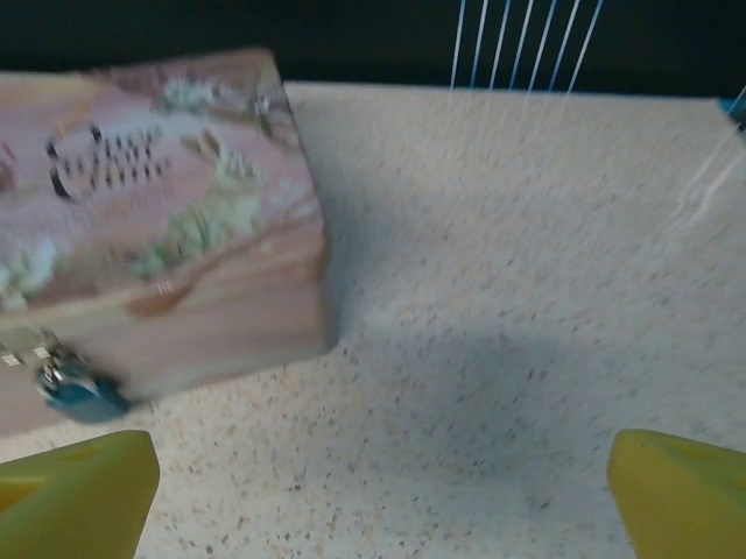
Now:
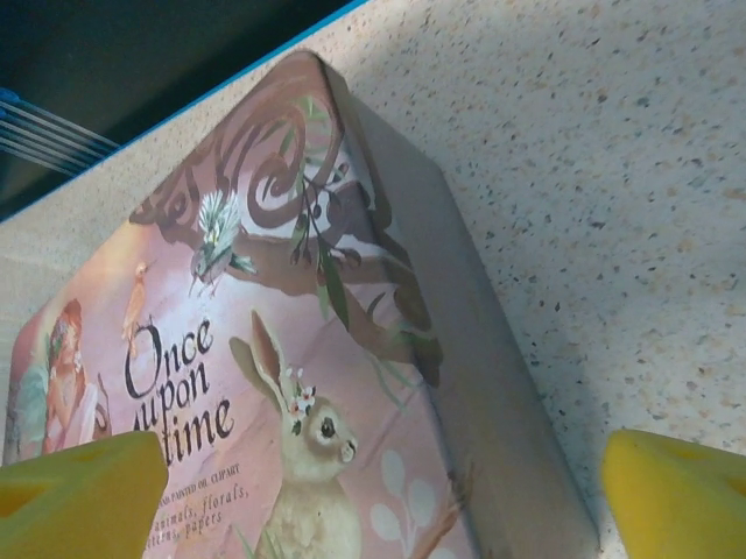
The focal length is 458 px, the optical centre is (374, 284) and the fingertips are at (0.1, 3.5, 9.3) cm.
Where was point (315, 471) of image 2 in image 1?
[236, 185]
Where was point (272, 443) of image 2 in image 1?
[204, 176]
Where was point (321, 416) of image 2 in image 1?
[245, 166]
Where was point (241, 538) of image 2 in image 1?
[166, 212]
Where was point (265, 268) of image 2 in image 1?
[219, 116]
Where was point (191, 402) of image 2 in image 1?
[131, 162]
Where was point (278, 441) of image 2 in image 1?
[209, 176]
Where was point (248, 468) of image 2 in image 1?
[181, 186]
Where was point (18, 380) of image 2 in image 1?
out of view
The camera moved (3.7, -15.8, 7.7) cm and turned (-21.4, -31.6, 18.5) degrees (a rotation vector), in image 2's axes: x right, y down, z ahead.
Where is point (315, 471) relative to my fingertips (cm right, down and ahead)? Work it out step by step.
Match in image 1: (236, 185)
Lens distortion: small
Without the rotation = (236, 185) rotated by (21.4, 31.6, -18.5) degrees = (434, 1)
Parallax in y = 1 - 471 = -470 px
Pixels from centre = 1 - 284 = -283 px
Depth = (focal length × move down - pixels from centre × move ahead) / parallax = (458 × (-15.8) - (-283) × 7.7) / (-470) = (-7236.4 - (-2179.1)) / (-470) = -5057.3 / (-470) = 10.8 cm
Right of the camera = (x - centre x) × depth / focal length = (315 - 374) × 10.8 / 458 = -1.4 cm
Down from the camera = (y - centre y) × depth / focal length = (471 - 284) × 10.8 / 458 = 4.4 cm
From the fingertips = (right, down, depth) - fingertips = (-1.4, 4.4, 10.8) - (0.1, 3.5, 9.3) = (-1.5, 0.9, 1.5) cm
Would the fingertips close on that exact spot? maybe
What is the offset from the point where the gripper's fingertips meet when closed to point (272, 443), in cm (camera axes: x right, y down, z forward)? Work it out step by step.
Match in image 1: (204, 176)
Lens distortion: small
Without the rotation = (204, 176) rotated by (21.4, 31.6, -18.5) degrees = (400, 9)
Parallax in y = 9 - 443 = -434 px
Pixels from centre = 9 - 284 = -275 px
Depth = (focal length × move down - pixels from centre × move ahead) / parallax = (458 × (-15.8) - (-275) × 7.7) / (-434) = (-7236.4 - (-2117.5)) / (-434) = -5118.9 / (-434) = 11.8 cm
Right of the camera = (x - centre x) × depth / focal length = (272 - 374) × 11.8 / 458 = -2.6 cm
Down from the camera = (y - centre y) × depth / focal length = (443 - 284) × 11.8 / 458 = 4.1 cm
From the fingertips = (right, down, depth) - fingertips = (-2.6, 4.1, 11.8) - (0.1, 3.5, 9.3) = (-2.7, 0.6, 2.5) cm
Would the fingertips close on that exact spot? no
